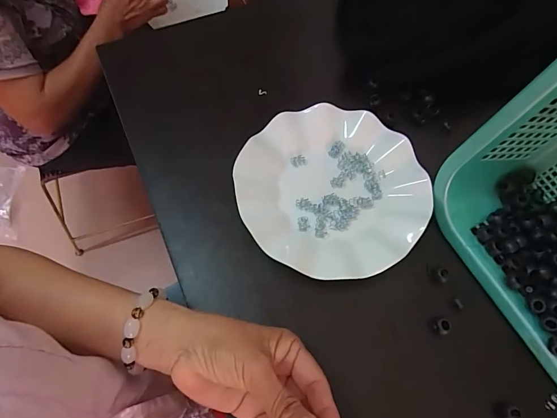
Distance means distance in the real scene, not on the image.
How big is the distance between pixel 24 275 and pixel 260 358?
8.22 inches

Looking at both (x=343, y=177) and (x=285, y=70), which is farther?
(x=285, y=70)

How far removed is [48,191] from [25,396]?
0.77m

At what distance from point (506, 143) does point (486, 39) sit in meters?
0.14

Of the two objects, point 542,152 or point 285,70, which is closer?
point 542,152

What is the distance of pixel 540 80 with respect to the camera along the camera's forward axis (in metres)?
0.26

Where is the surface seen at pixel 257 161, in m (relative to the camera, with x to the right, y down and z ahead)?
(-0.021, -0.048, 0.363)

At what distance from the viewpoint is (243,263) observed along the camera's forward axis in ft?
1.11

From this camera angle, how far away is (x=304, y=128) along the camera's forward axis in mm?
386

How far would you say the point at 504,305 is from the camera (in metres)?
0.32

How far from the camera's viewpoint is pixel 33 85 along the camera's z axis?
564 millimetres

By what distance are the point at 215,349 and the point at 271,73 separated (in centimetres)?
33.4

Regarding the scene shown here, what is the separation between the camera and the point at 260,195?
35.4 centimetres

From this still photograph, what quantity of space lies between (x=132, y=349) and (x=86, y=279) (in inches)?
3.05

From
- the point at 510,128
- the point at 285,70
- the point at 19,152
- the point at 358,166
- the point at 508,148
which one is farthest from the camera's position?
the point at 19,152

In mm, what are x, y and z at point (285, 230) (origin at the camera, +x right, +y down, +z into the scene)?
(6, 21, 346)

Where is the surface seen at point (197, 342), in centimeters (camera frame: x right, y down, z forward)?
(-5.6, 9.3, 24.9)

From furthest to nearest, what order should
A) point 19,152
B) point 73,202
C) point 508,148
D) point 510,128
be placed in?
point 73,202 → point 19,152 → point 508,148 → point 510,128

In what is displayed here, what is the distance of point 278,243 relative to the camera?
333mm

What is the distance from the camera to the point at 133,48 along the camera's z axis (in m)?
0.45

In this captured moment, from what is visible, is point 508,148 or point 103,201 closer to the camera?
point 508,148

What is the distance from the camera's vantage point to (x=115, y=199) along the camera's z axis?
4.337 feet
